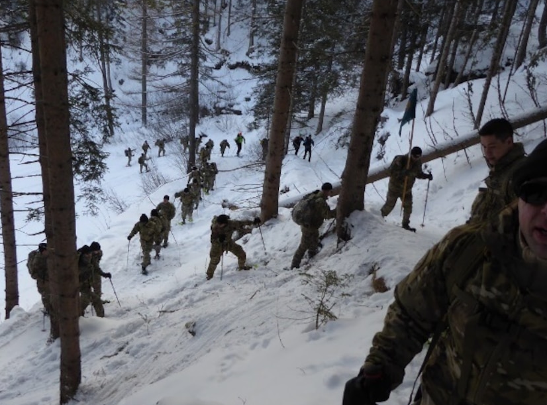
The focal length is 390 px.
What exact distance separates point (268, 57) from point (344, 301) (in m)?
35.7

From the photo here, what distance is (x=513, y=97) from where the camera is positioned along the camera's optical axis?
17192 millimetres

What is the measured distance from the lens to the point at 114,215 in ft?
59.4

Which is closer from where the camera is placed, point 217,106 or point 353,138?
point 353,138

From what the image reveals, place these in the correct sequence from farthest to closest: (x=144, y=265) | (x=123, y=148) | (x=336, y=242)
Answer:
(x=123, y=148)
(x=144, y=265)
(x=336, y=242)

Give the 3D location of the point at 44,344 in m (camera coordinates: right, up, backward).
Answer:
(-4.65, -2.87, -7.46)

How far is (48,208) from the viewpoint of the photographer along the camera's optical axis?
666 centimetres

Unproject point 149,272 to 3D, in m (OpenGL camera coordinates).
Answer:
(-3.74, -2.11, -11.38)

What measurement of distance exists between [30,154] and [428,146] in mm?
12880

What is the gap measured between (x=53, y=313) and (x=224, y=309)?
11.6ft

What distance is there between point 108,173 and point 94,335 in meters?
18.5

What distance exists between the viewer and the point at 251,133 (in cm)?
3100

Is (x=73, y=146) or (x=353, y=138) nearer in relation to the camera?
(x=353, y=138)

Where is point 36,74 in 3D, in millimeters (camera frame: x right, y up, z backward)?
(-3578, 1931, -5678)

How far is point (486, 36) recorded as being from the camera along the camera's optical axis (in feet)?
69.5

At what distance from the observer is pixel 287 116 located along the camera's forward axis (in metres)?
8.80

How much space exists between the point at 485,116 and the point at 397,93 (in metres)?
10.2

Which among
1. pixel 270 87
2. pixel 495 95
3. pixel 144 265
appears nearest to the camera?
pixel 144 265

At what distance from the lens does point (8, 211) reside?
27.8ft

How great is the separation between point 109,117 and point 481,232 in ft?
19.8

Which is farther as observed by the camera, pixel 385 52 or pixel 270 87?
pixel 270 87

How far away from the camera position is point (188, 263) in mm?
11338

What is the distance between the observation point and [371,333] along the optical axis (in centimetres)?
398
